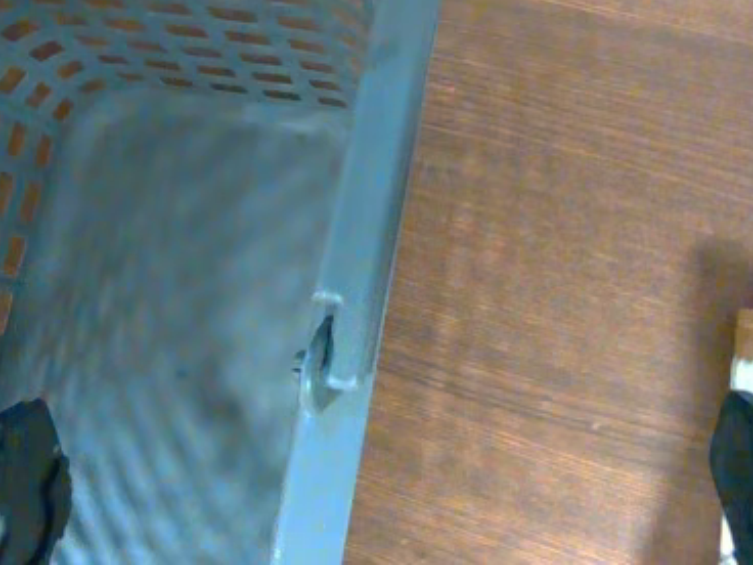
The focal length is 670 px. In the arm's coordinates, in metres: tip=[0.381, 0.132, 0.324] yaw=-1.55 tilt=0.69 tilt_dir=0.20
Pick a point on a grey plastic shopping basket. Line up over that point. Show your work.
Grey plastic shopping basket: at (86, 25)
Where the gripper would land: (465, 368)
Gap right in the picture ≈ -0.198 m
Gap up in the picture ≈ 0.182 m
Picture right, in the arm's axes = (cos(yaw), sin(yaw)) = (cos(-1.55), sin(-1.55)) = (0.021, -1.000)
Picture up, in the arm's axes = (-sin(yaw), cos(yaw)) = (1.000, 0.021)
Move = gap right × picture right + gap up × picture up = -0.198 × (0.021, -1.000) + 0.182 × (1.000, 0.021) = (0.178, 0.202) m
Target = tip + move = (0.381, 0.132) + (0.178, 0.202) = (0.559, 0.334) m
Distance to move = √(0.178² + 0.202²) = 0.269 m
Already lined up (within 0.02 m)? 0.269 ≥ 0.02, so no
